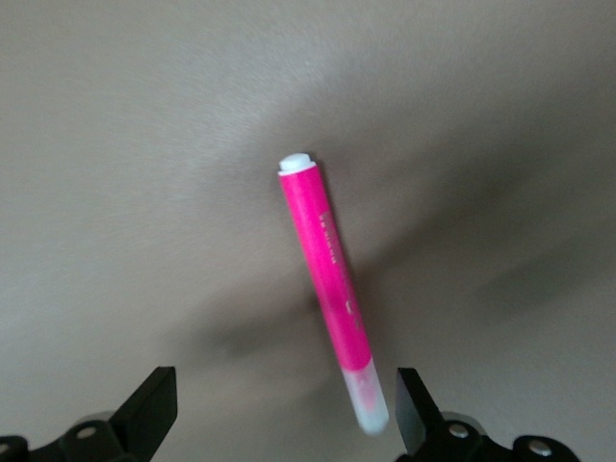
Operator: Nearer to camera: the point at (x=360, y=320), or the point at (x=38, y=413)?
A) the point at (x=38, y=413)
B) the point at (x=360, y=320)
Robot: B
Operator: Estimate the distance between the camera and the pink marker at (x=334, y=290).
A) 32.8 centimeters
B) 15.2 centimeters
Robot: B
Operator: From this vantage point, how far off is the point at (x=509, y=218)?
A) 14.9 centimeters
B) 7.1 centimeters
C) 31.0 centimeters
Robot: A
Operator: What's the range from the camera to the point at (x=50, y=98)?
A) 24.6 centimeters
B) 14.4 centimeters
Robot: B
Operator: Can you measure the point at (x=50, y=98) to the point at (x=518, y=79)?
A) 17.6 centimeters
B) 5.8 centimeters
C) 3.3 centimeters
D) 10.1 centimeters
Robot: A
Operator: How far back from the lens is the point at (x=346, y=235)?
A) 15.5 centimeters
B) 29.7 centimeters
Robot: A
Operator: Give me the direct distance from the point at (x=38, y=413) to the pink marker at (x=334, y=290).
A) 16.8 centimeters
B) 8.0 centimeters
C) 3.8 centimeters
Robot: A
